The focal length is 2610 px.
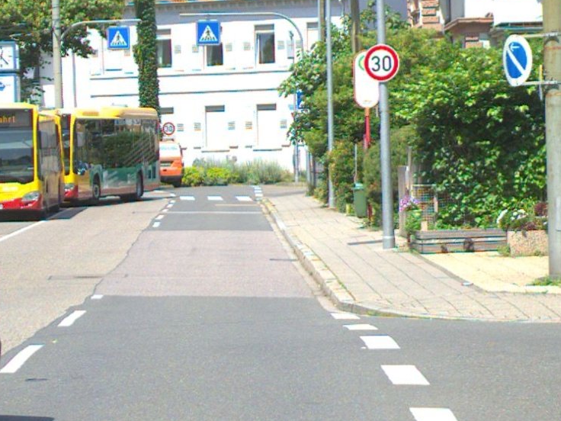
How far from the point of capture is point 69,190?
67447mm

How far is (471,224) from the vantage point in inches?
1608

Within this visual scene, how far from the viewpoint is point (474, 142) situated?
41647 mm

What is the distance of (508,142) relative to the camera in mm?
41473

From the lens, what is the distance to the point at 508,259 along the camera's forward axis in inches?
1456

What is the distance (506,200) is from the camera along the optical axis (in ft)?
136

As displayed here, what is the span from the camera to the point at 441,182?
4162 centimetres

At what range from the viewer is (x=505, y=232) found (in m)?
40.6
